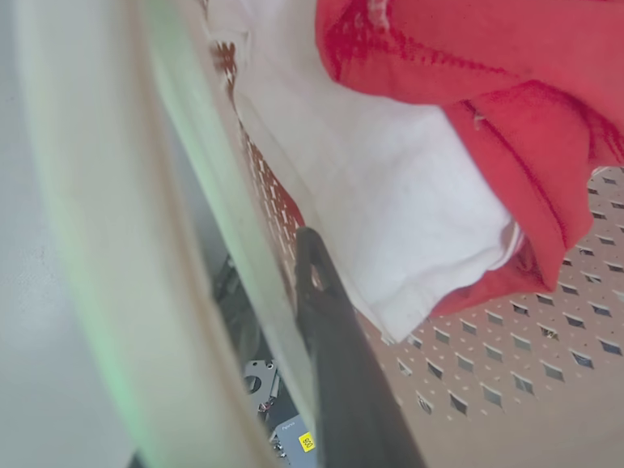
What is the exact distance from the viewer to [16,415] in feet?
1.519

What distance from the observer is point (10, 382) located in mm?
446

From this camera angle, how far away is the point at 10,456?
0.480 metres

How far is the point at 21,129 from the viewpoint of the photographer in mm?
363

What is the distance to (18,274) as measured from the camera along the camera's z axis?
16.04 inches
